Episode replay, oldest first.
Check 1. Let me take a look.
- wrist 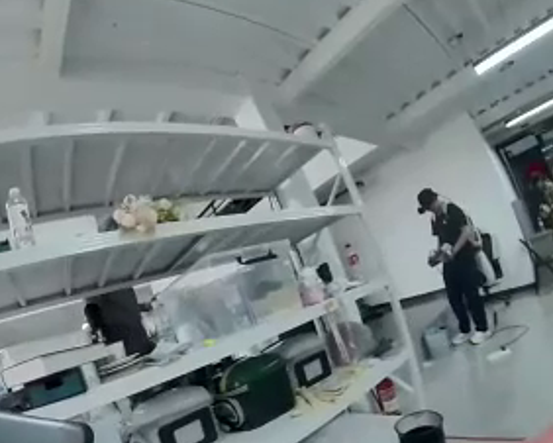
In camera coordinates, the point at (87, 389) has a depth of 55 centimeters.
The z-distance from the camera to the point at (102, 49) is 165 centimeters.
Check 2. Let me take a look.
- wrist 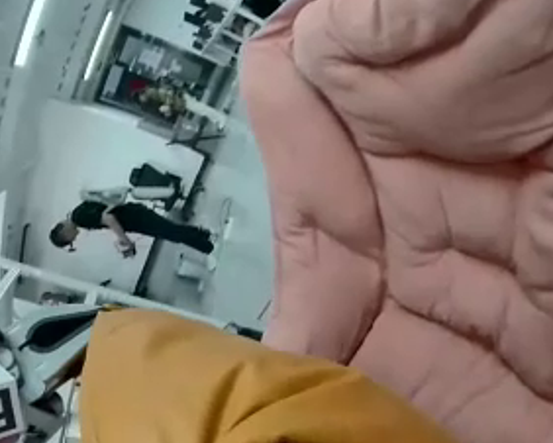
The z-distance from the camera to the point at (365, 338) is 56 centimeters.
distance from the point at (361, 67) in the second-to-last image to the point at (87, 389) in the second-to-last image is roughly 335 centimeters
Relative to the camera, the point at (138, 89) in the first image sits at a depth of 181 centimeters.
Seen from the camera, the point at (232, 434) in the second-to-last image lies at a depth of 94 centimeters.
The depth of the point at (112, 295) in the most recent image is 134 centimeters.
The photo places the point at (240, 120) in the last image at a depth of 408 centimeters.
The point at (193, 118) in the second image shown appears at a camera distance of 461 centimeters.
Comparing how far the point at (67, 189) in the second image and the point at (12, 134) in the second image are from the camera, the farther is the point at (67, 189) in the second image.
